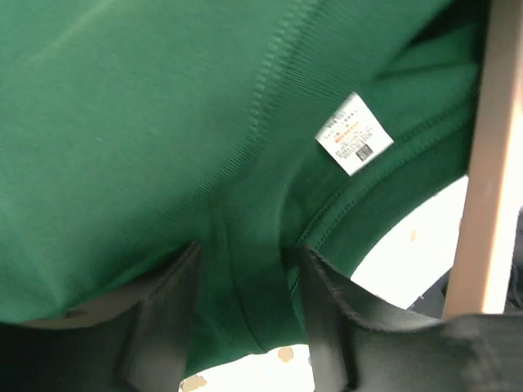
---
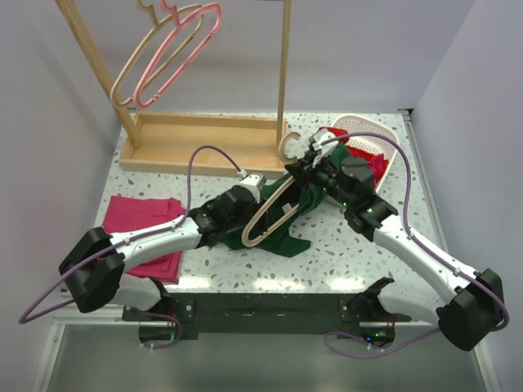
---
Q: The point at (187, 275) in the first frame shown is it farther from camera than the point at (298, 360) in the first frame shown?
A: no
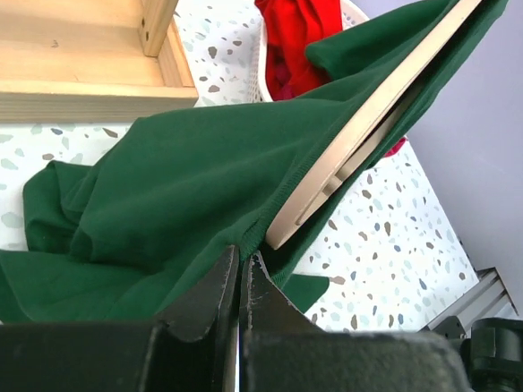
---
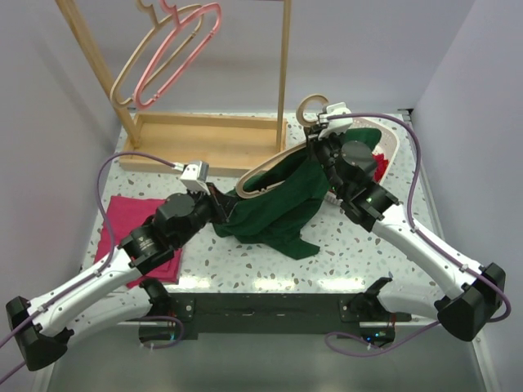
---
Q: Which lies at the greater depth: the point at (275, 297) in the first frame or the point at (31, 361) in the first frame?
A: the point at (275, 297) in the first frame
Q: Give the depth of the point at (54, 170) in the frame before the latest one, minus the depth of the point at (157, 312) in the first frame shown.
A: 25.4 cm
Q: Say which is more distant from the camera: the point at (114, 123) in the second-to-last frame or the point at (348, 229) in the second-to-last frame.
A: the point at (348, 229) in the second-to-last frame
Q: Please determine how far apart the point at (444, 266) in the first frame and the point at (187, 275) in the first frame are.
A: 33.4 cm
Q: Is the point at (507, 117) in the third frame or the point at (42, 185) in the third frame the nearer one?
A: the point at (42, 185) in the third frame
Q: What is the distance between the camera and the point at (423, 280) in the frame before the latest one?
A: 58.6 cm
